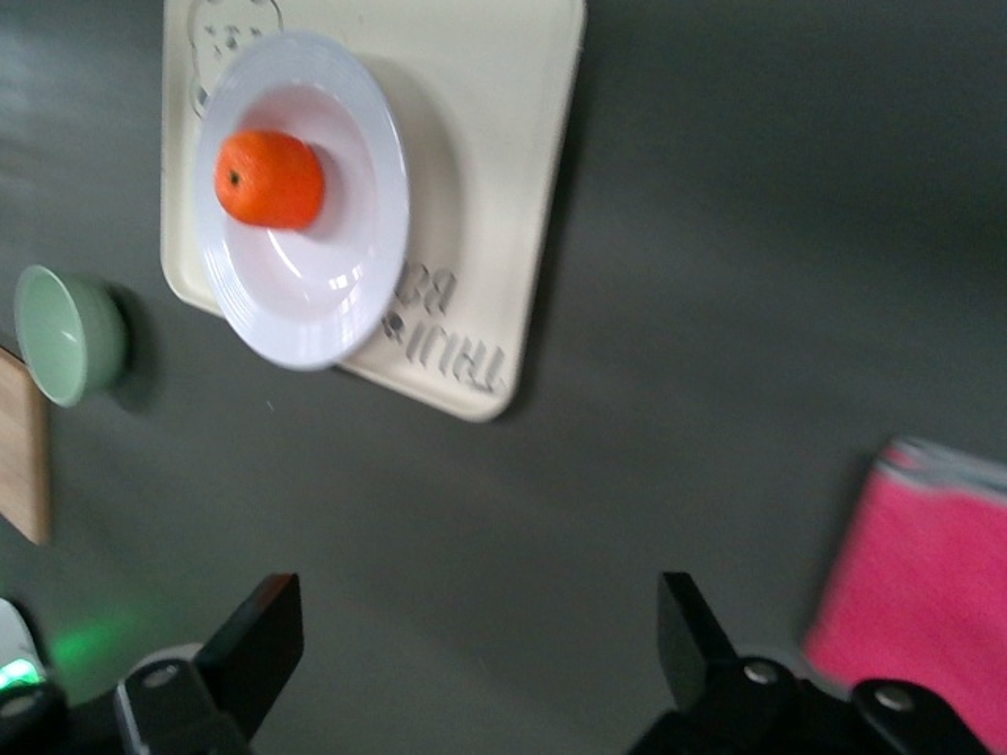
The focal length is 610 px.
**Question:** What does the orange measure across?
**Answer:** approx. 7.1 cm

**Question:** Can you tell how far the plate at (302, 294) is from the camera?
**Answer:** approx. 46.4 cm

